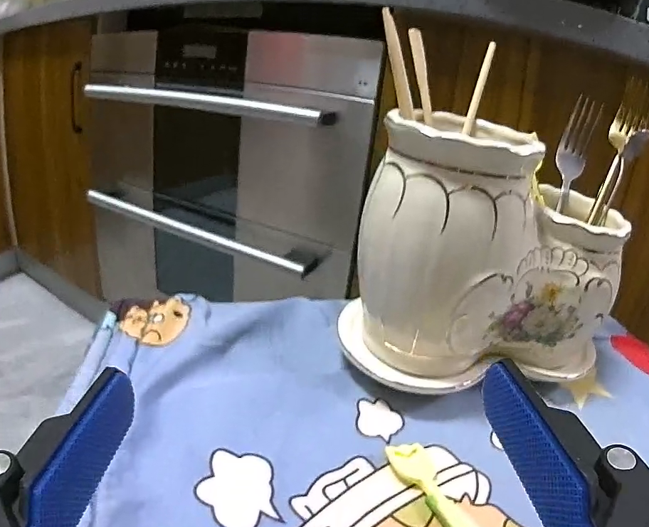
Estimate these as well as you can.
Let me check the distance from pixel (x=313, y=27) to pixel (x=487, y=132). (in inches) ~16.6 in
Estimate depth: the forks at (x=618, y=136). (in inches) ~9.7 in
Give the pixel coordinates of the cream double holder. (x=481, y=269)
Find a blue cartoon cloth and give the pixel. (x=182, y=489)
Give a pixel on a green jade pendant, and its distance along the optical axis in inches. This image doesn't seem to have a green jade pendant in it.
